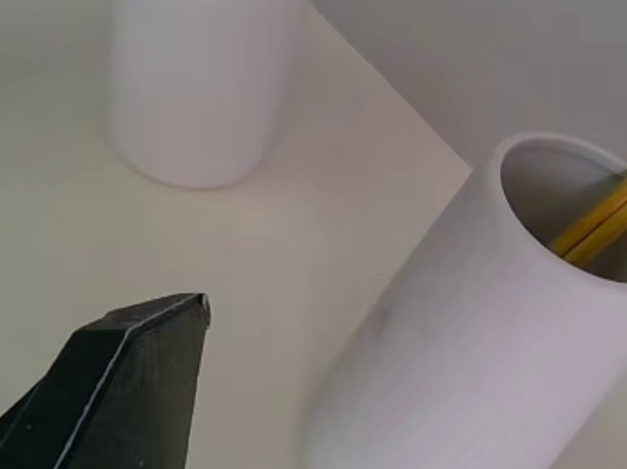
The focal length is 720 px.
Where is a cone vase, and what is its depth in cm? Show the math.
Pixel: (468, 392)
Edges: (393, 280), (583, 422)
Apparent span = √((583 − 393)² + (422 − 280)²) = 237 px
Actual span ≈ 6.7 cm
Depth = focal length × actual span ÷ apparent span = 720 × 6.7 ÷ 237 = 20.4 cm
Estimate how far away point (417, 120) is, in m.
0.42
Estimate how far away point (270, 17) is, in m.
0.28
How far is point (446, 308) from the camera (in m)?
0.18
